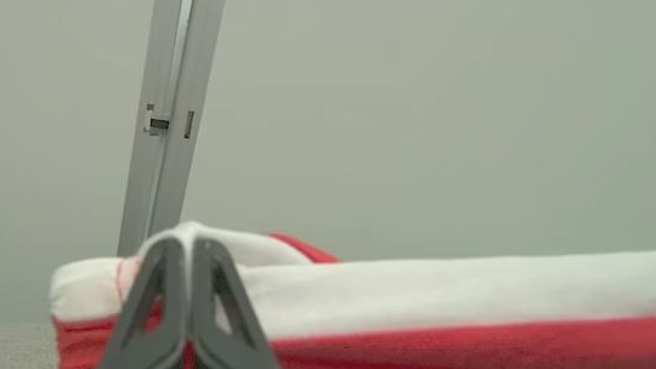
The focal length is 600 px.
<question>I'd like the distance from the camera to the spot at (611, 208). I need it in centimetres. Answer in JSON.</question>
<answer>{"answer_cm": 110.6}</answer>
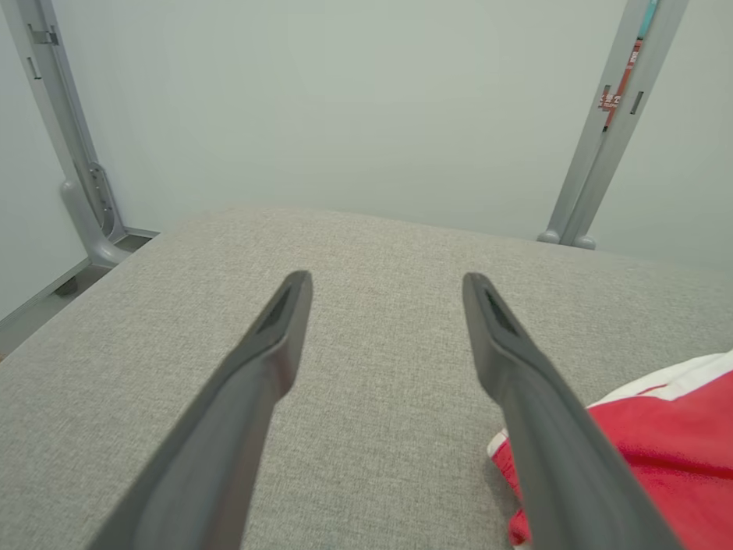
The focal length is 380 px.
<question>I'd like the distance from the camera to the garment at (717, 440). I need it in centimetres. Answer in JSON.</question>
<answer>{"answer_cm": 18.9}</answer>
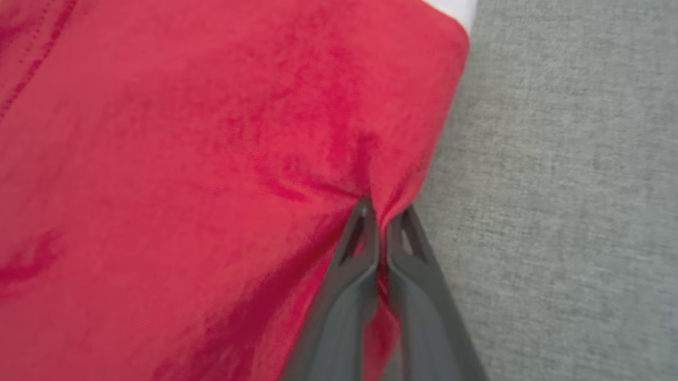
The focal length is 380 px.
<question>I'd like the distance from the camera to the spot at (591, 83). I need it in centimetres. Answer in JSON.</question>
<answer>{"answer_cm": 12.1}</answer>
